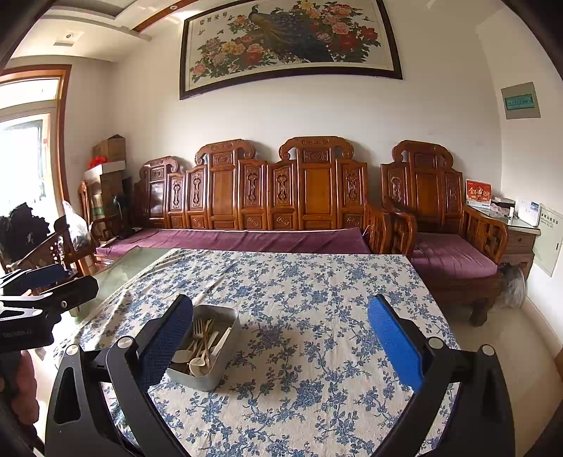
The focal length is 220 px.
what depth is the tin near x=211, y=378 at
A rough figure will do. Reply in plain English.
The tin near x=211, y=378 appears at a camera distance of 32 cm.
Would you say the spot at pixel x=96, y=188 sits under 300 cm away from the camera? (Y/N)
Y.
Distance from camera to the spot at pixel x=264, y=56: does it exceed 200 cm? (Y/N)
N.
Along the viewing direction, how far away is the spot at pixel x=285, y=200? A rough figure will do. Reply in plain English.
From where the picture was taken, the spot at pixel x=285, y=200 is about 150 cm away.
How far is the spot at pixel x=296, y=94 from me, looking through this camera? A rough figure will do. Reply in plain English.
The spot at pixel x=296, y=94 sits 133 cm from the camera.
